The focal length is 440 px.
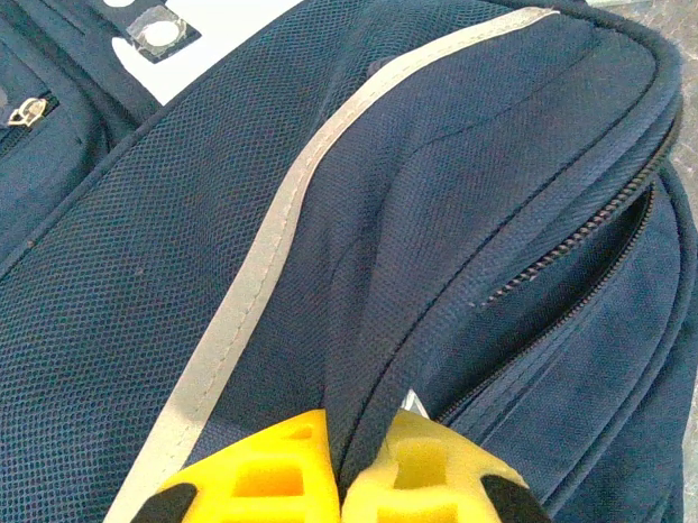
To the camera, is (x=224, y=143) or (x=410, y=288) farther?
(x=224, y=143)

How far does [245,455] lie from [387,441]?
2.3cm

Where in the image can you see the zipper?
[586, 234]

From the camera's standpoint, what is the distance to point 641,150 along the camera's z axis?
8.8 centimetres

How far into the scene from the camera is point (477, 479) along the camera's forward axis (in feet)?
0.202

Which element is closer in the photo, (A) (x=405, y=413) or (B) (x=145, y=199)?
(A) (x=405, y=413)

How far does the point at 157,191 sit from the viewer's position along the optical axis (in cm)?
13.9

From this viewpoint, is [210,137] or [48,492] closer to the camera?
[48,492]

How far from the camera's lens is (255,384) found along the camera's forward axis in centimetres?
11.9

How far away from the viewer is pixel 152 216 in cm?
13.6

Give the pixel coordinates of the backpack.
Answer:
[328, 195]

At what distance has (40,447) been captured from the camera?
11.1 centimetres

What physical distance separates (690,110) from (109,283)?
0.391 m

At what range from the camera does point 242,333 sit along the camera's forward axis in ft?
0.401

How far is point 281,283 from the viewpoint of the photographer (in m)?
0.123

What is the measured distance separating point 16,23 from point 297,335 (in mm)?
348

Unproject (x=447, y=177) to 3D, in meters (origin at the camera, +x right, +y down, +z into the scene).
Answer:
(0.022, -0.019, 0.099)

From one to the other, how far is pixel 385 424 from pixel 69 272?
109 millimetres

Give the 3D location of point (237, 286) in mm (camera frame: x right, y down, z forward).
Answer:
(-32, 7, 126)
